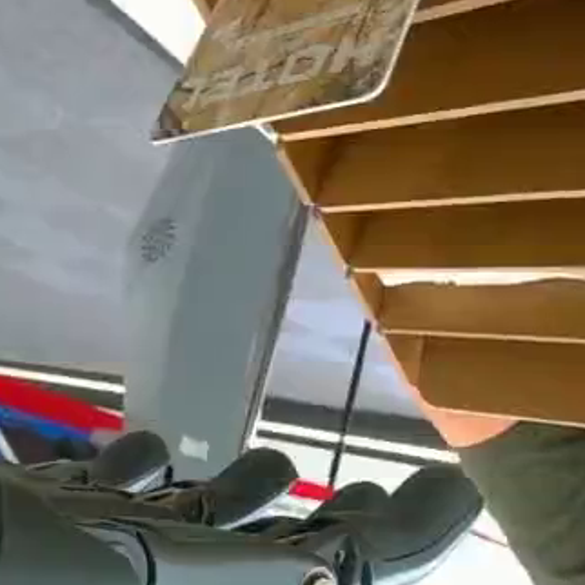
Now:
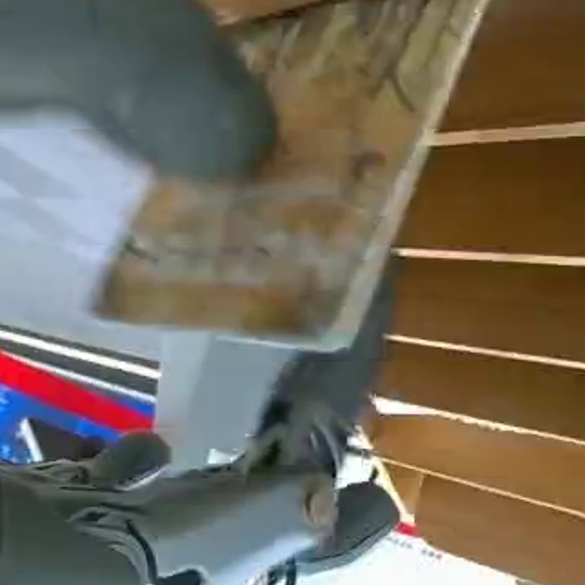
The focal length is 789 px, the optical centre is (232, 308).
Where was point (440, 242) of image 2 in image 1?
[434, 104]
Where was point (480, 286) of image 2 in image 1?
[463, 151]
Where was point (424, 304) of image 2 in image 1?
[417, 173]
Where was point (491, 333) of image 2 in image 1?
[477, 184]
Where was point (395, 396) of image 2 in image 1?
[396, 265]
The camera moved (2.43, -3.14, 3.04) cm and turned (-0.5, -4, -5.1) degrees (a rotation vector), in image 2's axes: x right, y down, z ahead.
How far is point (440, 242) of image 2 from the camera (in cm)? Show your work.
Match in image 1: (434, 104)
Lens distortion: small
Without the rotation = (434, 104) rotated by (0.5, 4, 5.1) degrees = (513, 114)
Disparity in y = 114 - 242 = -128 px
Pixels from centre = 114 - 308 = -194 px
Depth = (focal length · move down - pixels from centre · move ahead) / disparity = (789 · (-3.14) - (-194) · 3.04) / (-128) = (-2477.46 - (-589.76)) / (-128) = -1887.7 / (-128) = 14.7 cm
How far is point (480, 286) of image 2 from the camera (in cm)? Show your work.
Match in image 1: (463, 151)
Lens distortion: small
Without the rotation = (463, 151) rotated by (0.5, 4, 5.1) degrees = (538, 164)
Disparity in y = 164 - 286 = -122 px
Pixels from centre = 164 - 308 = -144 px
Depth = (focal length · move down - pixels from centre · move ahead) / disparity = (789 · (-3.14) - (-144) · 3.04) / (-122) = (-2477.46 - (-437.76)) / (-122) = -2039.7 / (-122) = 16.7 cm
